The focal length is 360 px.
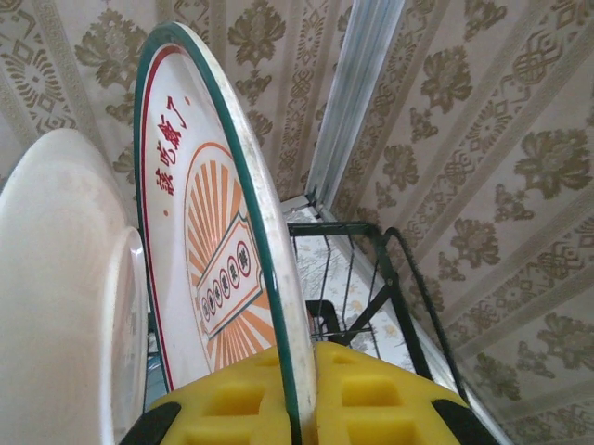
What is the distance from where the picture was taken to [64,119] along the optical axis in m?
0.342

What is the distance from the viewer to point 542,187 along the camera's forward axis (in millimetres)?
349

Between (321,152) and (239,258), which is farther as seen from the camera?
(321,152)

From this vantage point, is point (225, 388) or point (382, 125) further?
point (382, 125)

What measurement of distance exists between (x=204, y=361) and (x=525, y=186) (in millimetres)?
346

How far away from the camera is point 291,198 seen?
0.668m

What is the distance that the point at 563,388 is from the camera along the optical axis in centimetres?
40.4

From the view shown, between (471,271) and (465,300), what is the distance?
0.052 meters

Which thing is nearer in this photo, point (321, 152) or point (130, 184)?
point (130, 184)

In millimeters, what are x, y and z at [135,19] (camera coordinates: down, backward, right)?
(-177, -311, -142)

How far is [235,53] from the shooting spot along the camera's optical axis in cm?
38.8

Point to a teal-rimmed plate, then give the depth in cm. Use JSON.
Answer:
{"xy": [218, 251], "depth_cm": 15.0}

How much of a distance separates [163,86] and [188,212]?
0.196ft

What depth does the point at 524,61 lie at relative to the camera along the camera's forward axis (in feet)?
1.063

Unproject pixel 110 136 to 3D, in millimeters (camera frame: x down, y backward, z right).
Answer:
(-91, -382, -201)

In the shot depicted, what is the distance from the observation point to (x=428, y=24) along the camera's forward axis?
0.392 metres

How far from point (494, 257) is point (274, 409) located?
0.431 m

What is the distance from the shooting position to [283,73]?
17.52 inches
